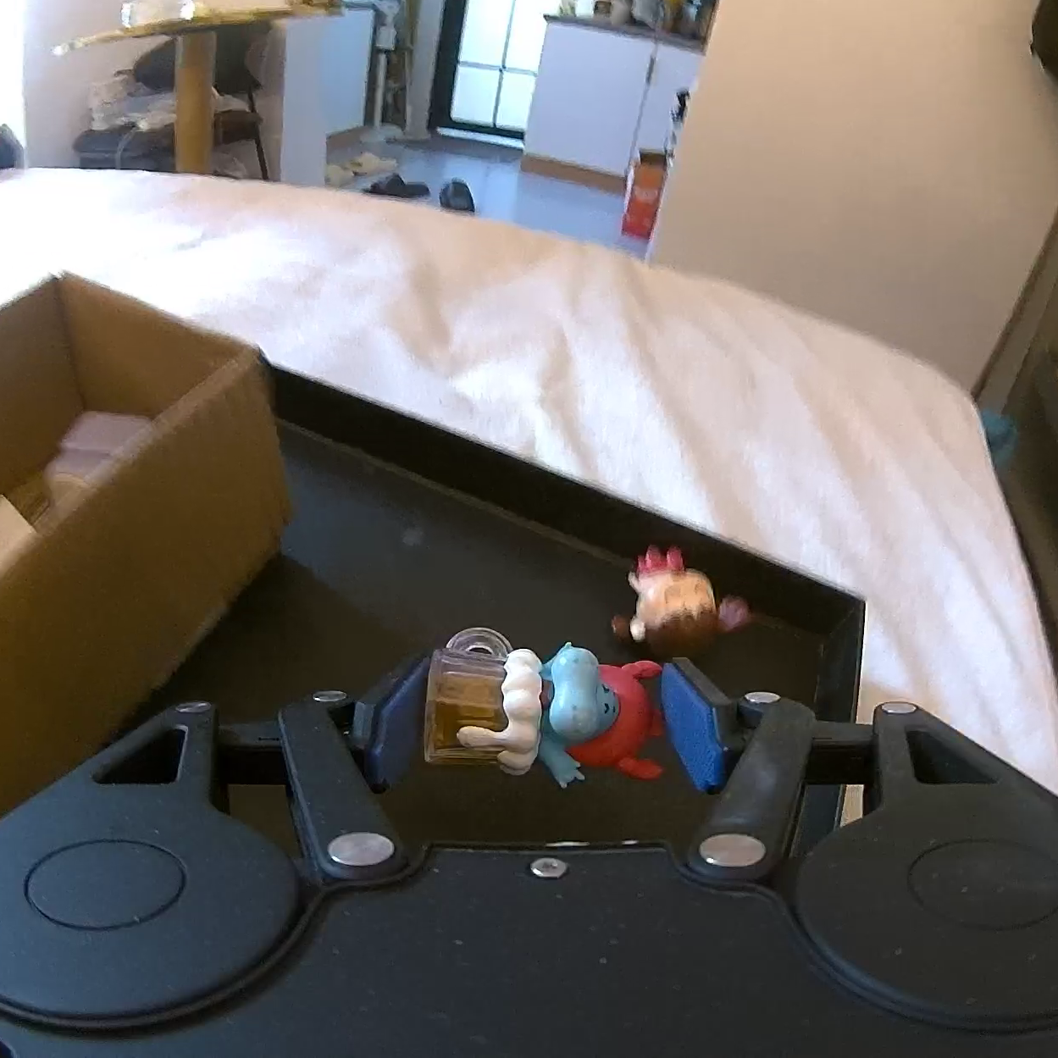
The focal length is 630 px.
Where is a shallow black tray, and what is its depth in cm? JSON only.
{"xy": [446, 551], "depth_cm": 27.4}
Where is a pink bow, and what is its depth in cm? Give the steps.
Position in the image: (671, 606)
Opposite edges: (644, 645), (703, 573)
Size in the image = sqrt((703 - 644)**2 + (645 - 573)**2) = 93 px
Physical size ~ 3.7 cm
Depth = focal length * physical size / size in the image = 630 * 3.7 / 93 = 25.1 cm
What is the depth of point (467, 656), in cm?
13.0
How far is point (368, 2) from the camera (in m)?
2.179
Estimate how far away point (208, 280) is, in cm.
45.3
